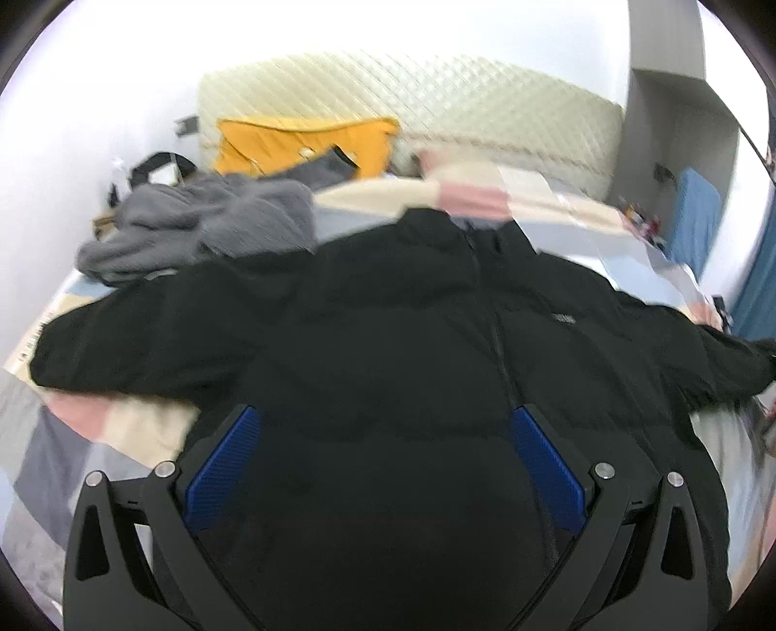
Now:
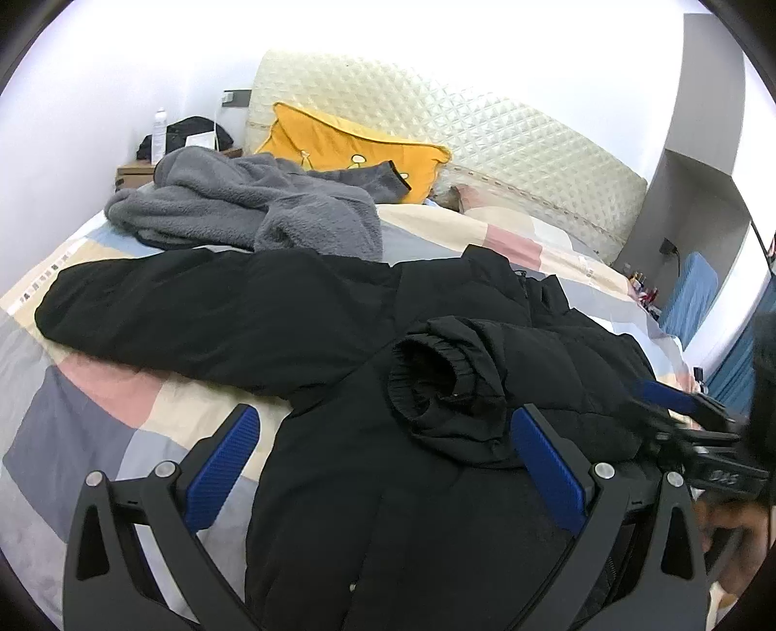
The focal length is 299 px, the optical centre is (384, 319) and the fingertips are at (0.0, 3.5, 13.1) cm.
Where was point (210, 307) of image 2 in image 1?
[135, 331]
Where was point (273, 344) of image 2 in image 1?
[176, 352]
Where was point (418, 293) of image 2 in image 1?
[324, 272]
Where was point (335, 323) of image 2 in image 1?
[232, 321]
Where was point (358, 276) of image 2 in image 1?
[269, 269]
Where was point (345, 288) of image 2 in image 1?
[245, 284]
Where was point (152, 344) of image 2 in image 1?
[99, 372]
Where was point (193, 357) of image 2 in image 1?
[123, 377]
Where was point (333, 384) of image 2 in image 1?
[227, 381]
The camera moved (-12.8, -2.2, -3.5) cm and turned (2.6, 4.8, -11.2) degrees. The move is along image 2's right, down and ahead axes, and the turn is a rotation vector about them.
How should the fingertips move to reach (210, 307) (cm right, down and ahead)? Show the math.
In image 1: (135, 331)
Lens distortion: too large to triangulate
Depth by eye ≈ 26.4 cm
Right of the camera ≈ -17.4 cm
Down from the camera ≈ -1.2 cm
Offset = (right, down, depth) - fingertips = (-17.4, -1.2, 26.4) - (0.0, 3.5, 13.1) = (-17.4, -4.7, 13.3) cm
Would the fingertips close on that exact spot? no
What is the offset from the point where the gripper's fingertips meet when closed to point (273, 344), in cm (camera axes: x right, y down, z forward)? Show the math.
In image 1: (176, 352)
Lens distortion: too large to triangulate
Depth by eye ≈ 25.9 cm
Right of the camera ≈ -10.1 cm
Down from the camera ≈ 2.2 cm
Offset = (right, down, depth) - fingertips = (-10.1, 2.2, 25.9) - (0.0, 3.5, 13.1) = (-10.1, -1.3, 12.8) cm
Would the fingertips close on that exact spot? no
